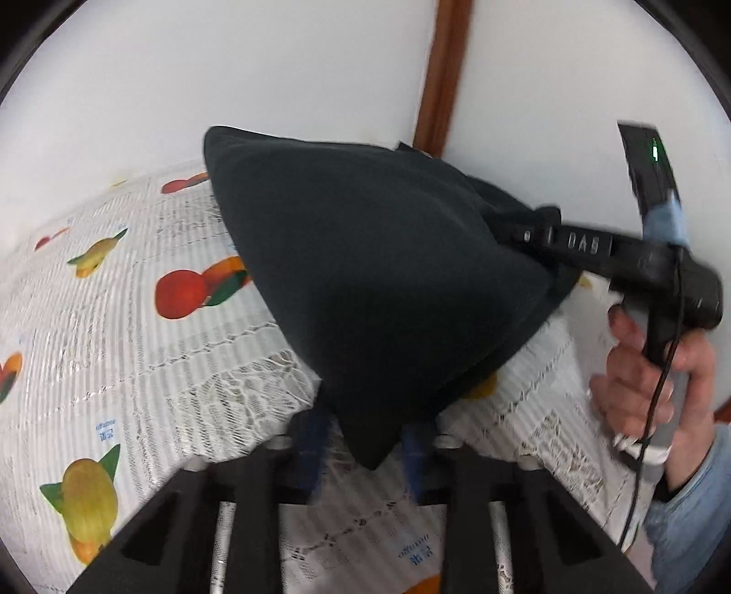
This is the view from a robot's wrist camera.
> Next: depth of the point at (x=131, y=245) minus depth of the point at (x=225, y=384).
6.7 cm
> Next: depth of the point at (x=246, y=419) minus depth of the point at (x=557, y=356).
-5.3 cm
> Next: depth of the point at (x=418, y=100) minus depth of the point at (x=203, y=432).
38.5 cm
